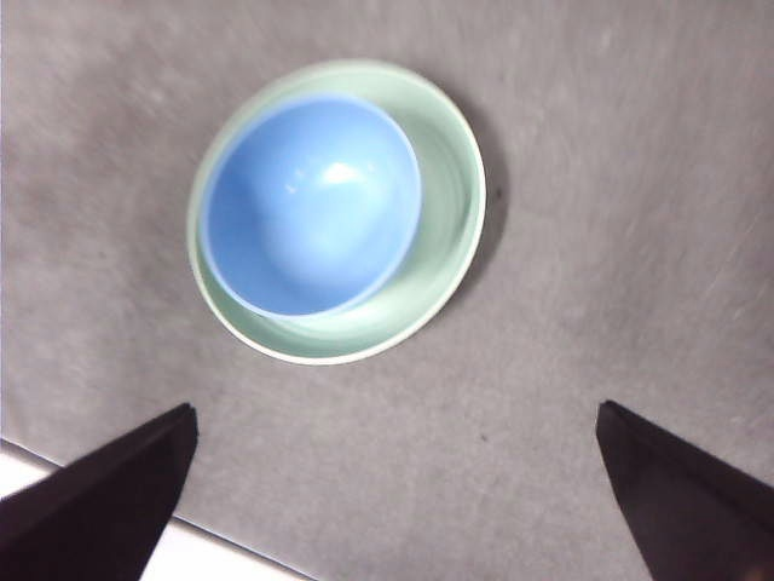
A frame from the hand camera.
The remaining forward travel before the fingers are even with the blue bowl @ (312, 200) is 26.6 cm.
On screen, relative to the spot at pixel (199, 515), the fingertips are higher.
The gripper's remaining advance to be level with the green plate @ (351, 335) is 20.6 cm.
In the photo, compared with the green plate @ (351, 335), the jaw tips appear lower.
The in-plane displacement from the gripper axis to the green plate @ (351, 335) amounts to 2.9 cm left and 8.0 cm down.
